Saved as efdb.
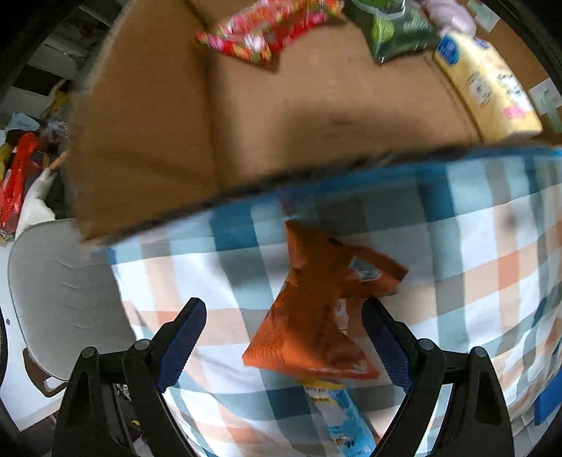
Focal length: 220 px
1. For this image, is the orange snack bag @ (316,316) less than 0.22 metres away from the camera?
Yes
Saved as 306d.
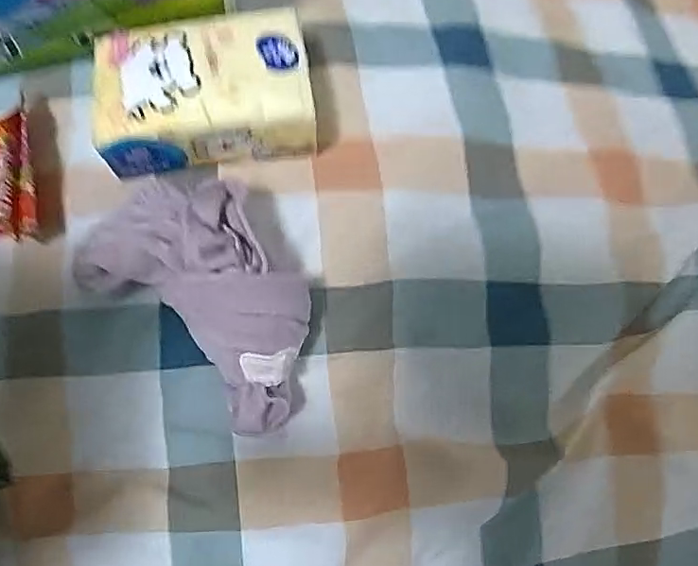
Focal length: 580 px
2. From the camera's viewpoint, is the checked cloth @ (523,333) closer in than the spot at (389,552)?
No
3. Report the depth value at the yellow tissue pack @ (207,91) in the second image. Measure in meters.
Around 0.222 metres
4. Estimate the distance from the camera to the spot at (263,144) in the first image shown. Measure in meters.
Around 0.147 metres
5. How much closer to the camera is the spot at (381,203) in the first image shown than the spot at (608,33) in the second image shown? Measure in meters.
0.169 metres
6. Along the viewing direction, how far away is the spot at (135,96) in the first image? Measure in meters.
Around 0.076 metres
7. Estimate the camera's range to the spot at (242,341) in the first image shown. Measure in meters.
Around 0.153 metres
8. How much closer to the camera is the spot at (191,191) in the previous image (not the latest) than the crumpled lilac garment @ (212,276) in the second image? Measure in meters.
0.106 metres
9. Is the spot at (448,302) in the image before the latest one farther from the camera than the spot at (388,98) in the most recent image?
No
